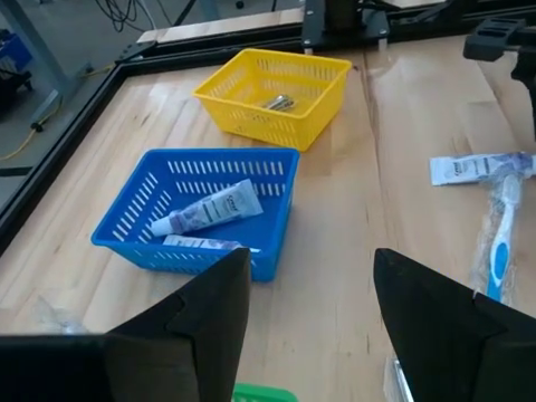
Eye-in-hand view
Seen from the wrist camera, the yellow bin at (262, 74) is offset from the fingertips by 3.6 centimetres to the left.
Relative to my fingers, the white tube at (232, 204) is on my left.
The horizontal offset in the image from the tool tip to the blue bin at (179, 174) is 11.4 centimetres to the left.
Moving straight along its axis, the tool tip reaches the level of the white tube at (232, 204) after 21.6 centimetres.
Along where the gripper points, the separation between its tips and the yellow bin at (262, 74) is 39.5 centimetres.
